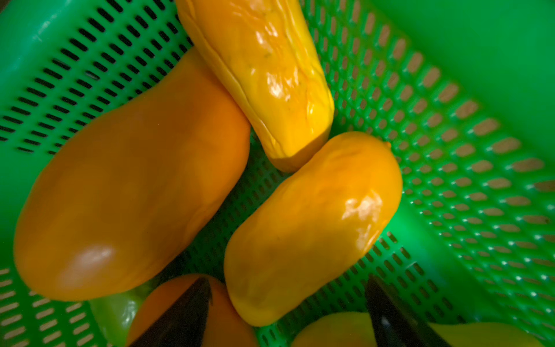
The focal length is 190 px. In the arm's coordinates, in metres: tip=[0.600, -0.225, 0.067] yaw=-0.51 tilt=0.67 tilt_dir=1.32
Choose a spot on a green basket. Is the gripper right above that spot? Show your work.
Green basket: at (440, 74)
Spot straight below the gripper: (284, 285)
Gap right in the picture ≈ 0.063 m
Gap up in the picture ≈ 0.079 m
Picture right, in the arm's axes = (cos(yaw), sin(yaw)) = (cos(-0.51), sin(-0.51)) = (0.873, -0.488)
Picture up, in the arm's axes = (-sin(yaw), cos(yaw)) = (0.488, 0.873)
Move = gap right * picture right + gap up * picture up = 0.063 * (0.873, -0.488) + 0.079 * (0.488, 0.873) = (0.094, 0.038) m
Target = tip + move = (0.600, -0.225) + (0.094, 0.038) = (0.694, -0.187) m
Length of the move = sqrt(0.094^2 + 0.038^2) = 0.101 m
Lined up (within 0.02 m)? 0.101 >= 0.02, so no
